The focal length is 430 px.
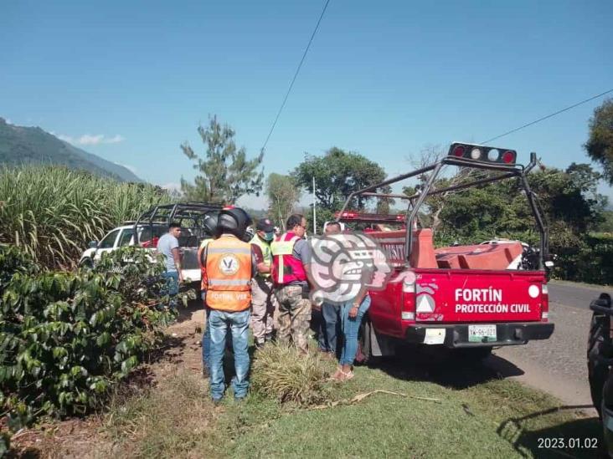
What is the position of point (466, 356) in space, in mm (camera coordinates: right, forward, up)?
(2132, 5777, -1701)

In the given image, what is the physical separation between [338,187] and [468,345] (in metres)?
37.0

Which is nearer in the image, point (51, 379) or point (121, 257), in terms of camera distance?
point (51, 379)

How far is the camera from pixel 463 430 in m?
3.50

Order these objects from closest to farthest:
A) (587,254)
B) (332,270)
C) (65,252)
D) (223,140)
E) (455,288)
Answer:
(455,288) → (332,270) → (65,252) → (587,254) → (223,140)

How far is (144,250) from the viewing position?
4.95 m

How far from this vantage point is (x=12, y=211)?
28.3ft

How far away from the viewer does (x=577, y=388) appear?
4719mm

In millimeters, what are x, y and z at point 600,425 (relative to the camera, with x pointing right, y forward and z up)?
(2499, 3670, -1671)

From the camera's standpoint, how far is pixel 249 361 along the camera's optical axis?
162 inches

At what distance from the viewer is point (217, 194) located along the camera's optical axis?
22.4 metres

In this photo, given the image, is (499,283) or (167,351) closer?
(499,283)

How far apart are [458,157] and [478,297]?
4.81 feet

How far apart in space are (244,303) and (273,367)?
70 centimetres

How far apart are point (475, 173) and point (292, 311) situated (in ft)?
56.0

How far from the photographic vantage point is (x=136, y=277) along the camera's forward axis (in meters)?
4.74

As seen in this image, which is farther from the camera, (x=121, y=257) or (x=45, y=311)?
(x=121, y=257)

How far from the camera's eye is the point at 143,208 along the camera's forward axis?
12289 millimetres

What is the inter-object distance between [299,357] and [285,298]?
107 cm

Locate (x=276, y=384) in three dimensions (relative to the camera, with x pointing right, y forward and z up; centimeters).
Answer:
(-28, 401, -144)

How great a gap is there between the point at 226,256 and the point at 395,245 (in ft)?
8.31

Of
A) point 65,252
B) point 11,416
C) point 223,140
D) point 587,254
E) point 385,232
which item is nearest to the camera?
point 11,416

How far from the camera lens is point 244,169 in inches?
904
